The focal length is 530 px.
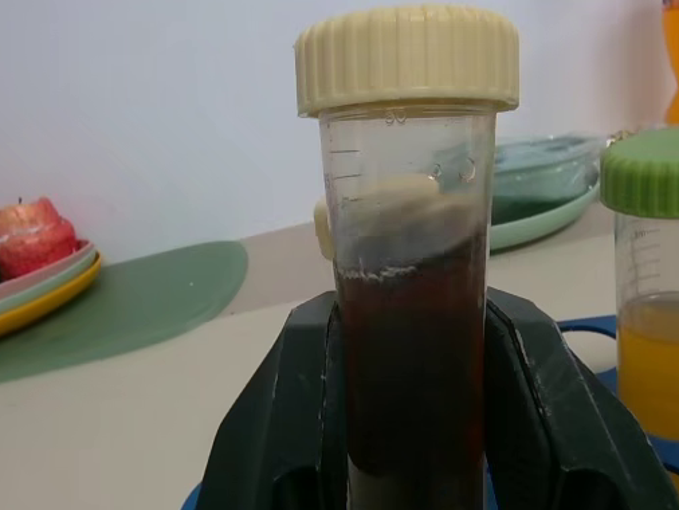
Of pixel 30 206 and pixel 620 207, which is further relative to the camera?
pixel 30 206

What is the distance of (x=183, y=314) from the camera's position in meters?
0.399

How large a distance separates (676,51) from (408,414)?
19.50 inches

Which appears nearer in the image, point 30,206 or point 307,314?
point 307,314

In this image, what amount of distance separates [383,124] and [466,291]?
2.7 cm

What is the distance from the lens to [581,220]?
399mm

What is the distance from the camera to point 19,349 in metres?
0.404

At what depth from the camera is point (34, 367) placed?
14.47 inches

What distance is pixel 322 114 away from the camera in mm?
76

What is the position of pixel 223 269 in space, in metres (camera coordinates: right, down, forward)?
(-0.102, 0.013, 0.476)

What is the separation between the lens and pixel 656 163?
4.29 inches

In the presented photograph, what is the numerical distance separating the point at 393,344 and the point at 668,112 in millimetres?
511

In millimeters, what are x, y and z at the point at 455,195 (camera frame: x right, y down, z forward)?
(16, -8, 74)

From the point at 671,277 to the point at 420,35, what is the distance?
8.8 centimetres

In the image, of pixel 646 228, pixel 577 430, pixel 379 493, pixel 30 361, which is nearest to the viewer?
pixel 577 430

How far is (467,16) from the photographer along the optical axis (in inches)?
2.62

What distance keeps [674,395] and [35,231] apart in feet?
1.655

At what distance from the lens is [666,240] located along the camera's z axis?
11.2 cm

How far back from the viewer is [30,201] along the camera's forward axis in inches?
20.93

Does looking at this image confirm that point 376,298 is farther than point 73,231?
No

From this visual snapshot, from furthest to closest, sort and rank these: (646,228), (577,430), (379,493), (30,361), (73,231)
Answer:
(73,231), (30,361), (646,228), (379,493), (577,430)

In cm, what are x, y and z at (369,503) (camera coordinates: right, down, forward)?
(0.5, 4.0, 8.5)

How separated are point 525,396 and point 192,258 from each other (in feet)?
1.597
